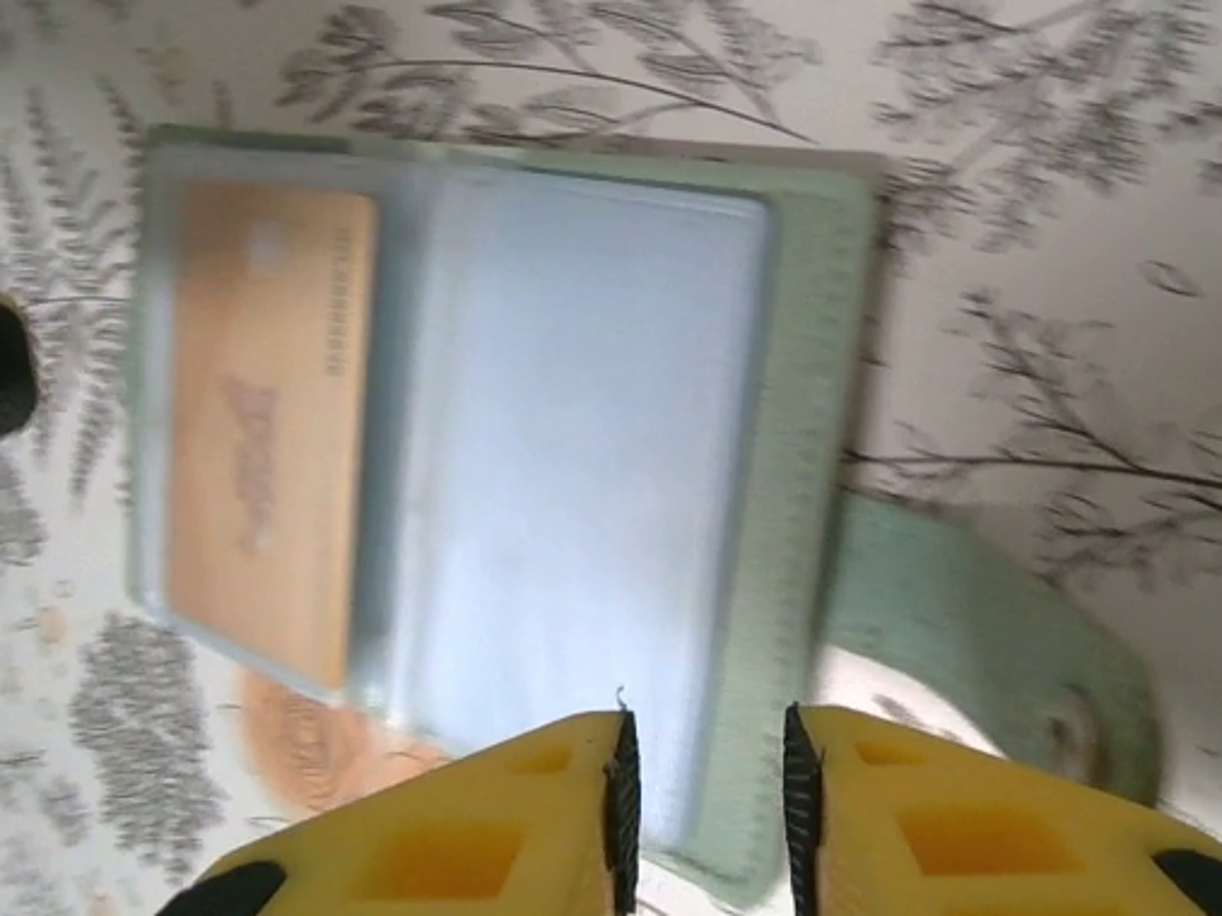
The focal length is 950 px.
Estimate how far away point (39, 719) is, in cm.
24.1
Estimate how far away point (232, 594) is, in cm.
18.7
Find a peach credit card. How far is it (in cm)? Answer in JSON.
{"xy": [273, 261], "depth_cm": 17.2}
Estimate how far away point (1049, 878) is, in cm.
6.0
